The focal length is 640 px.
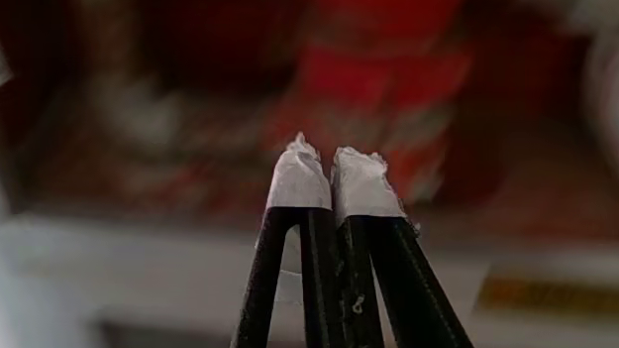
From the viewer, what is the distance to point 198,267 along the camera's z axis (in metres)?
0.355

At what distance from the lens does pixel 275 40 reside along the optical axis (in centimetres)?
39.3

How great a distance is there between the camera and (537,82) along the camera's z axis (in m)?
0.425

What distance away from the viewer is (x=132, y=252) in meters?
0.354

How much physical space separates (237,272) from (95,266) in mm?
85

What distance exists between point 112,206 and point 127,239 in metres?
0.027

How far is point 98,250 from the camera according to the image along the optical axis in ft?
1.170

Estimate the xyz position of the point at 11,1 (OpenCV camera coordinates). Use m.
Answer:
(-0.157, -0.091, 0.329)

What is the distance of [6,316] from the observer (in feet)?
1.335

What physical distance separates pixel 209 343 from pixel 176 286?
0.181 feet

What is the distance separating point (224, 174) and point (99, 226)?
8.4 cm

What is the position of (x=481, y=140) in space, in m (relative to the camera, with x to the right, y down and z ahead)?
(0.110, -0.021, 0.419)

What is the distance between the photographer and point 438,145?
362mm

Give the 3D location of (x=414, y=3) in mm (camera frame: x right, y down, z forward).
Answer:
(46, -76, 290)

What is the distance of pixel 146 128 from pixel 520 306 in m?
0.237

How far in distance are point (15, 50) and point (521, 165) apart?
0.301 metres

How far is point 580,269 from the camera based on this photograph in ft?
1.073

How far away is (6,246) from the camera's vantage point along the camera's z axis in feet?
1.194
